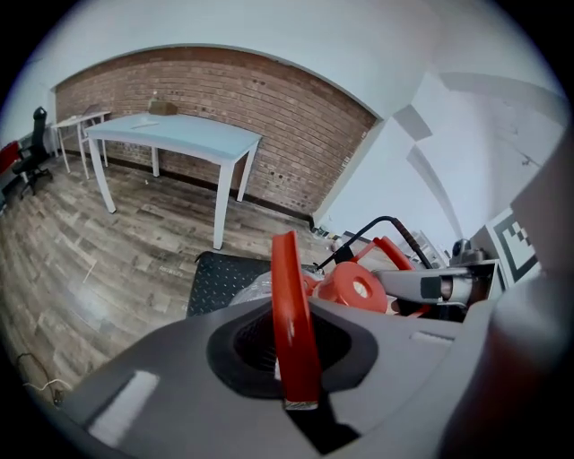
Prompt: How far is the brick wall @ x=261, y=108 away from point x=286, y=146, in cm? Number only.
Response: 41.4

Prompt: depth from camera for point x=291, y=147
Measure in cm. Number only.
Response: 116.3

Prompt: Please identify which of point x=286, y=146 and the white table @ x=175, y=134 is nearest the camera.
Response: white table @ x=175, y=134

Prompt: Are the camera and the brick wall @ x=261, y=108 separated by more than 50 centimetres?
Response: Yes

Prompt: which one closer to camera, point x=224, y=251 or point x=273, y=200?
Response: point x=224, y=251

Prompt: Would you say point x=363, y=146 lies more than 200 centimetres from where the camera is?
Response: No

